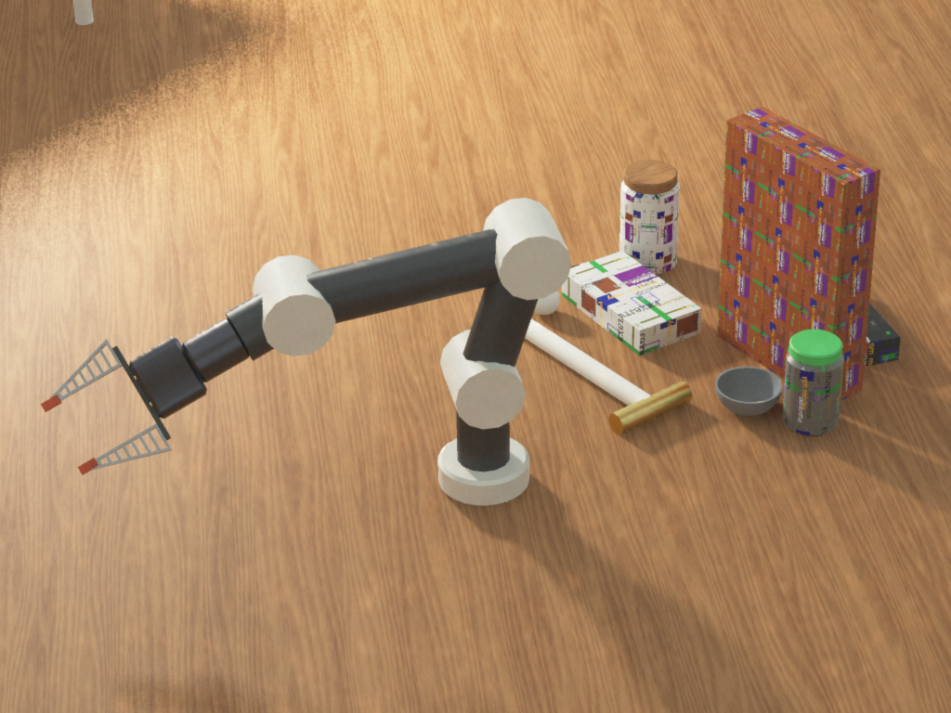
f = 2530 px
Measured point to point, pixel (490, 454) and the box at pixel (795, 242) are 45 cm apart.
The hammer at pixel (611, 382) lies at roughly 306 cm from the camera.
Of pixel (449, 307) and pixel (381, 290), the more distant from the viewpoint is pixel (449, 307).
When the box at pixel (795, 242) and pixel (496, 31) are compared by distance to the camera, the closer is the box at pixel (795, 242).
The jar at pixel (813, 382) lies at roughly 295 cm from the camera.
Pixel (349, 327) and the hammer at pixel (611, 382) are 37 cm apart.
The distance from the camera to pixel (379, 318) is 323 cm.
The depth of pixel (494, 410) is 283 cm.
